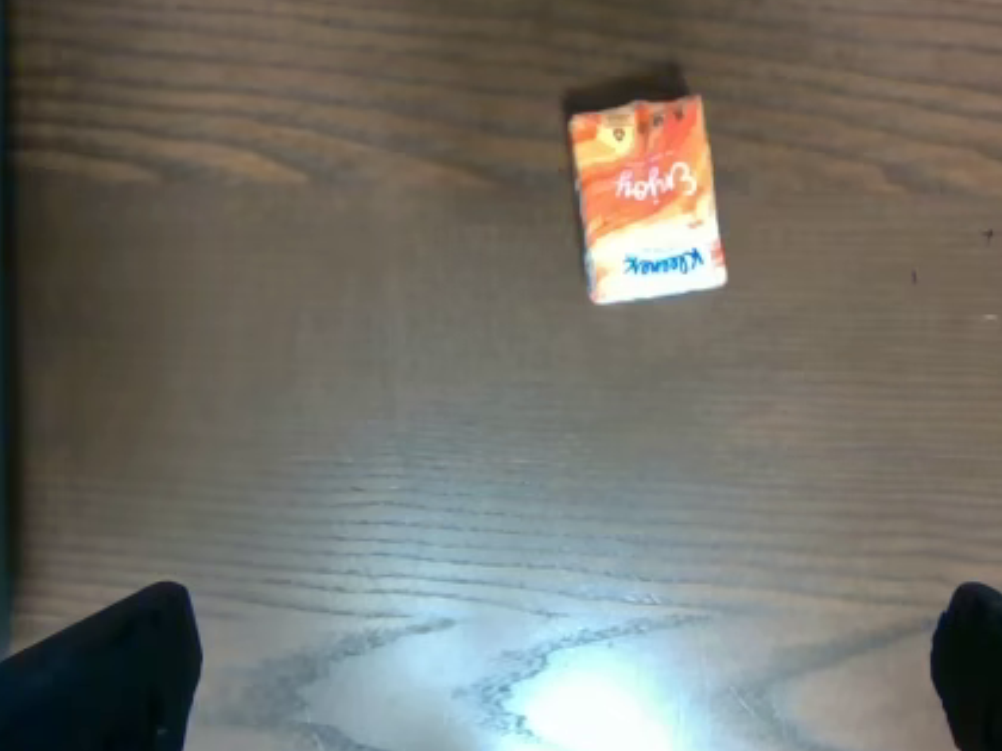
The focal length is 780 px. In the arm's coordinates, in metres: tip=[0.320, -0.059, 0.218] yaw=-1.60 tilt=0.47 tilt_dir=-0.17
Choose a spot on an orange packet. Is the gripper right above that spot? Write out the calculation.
Orange packet: at (640, 141)
Spot straight below the gripper: (523, 439)
Offset right in the image ≈ 0.043 m
Offset up in the image ≈ 0.116 m
Image right, in the arm's axes = (cos(yaw), sin(yaw)) = (cos(-1.60), sin(-1.60)) = (-0.029, -1.000)
Image up, in the arm's axes = (-sin(yaw), cos(yaw)) = (1.000, -0.029)
Move = offset right × image right + offset up × image up = 0.043 × (-0.029, -1.000) + 0.116 × (1.000, -0.029) = (0.115, -0.046) m
Target = tip + move = (0.320, -0.059) + (0.115, -0.046) = (0.435, -0.105) m
Length of the move = √(0.115² + (-0.046)²) = 0.124 m
Lined up (within 0.02 m)? 0.124 ≥ 0.02, so no
